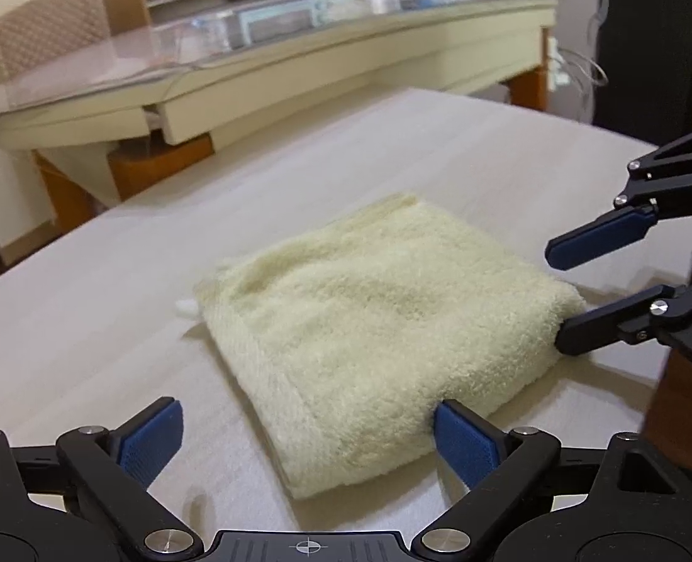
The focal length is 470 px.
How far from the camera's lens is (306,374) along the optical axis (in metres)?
0.18

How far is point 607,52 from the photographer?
2.925 ft

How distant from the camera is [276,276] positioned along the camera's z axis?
0.23 metres

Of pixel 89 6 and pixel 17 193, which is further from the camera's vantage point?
pixel 17 193

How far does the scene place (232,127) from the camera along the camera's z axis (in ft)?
1.38

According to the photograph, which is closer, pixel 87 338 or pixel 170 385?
pixel 170 385

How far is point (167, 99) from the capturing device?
0.35m

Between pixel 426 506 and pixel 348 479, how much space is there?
0.03 metres

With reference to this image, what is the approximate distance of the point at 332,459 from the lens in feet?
0.48

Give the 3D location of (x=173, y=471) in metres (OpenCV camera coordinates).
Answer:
(-0.066, 0.075, 0.165)

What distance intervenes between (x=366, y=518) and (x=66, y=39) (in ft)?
5.64

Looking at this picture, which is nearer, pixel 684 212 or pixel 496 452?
pixel 496 452

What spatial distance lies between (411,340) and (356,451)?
53 mm

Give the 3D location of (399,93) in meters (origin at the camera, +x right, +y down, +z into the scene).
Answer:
(0.062, -0.211, 0.501)

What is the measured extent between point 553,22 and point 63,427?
3.607 feet

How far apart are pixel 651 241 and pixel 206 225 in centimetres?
29.5

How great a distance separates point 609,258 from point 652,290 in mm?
92

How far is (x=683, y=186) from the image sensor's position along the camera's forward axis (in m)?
0.17

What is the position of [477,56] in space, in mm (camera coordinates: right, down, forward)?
(217, -361, 681)

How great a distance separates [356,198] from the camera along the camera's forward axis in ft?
1.05

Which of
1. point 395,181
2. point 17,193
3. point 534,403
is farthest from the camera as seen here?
point 17,193

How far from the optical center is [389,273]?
218mm

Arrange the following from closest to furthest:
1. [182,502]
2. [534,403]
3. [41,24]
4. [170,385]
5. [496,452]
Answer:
1. [496,452]
2. [182,502]
3. [534,403]
4. [170,385]
5. [41,24]
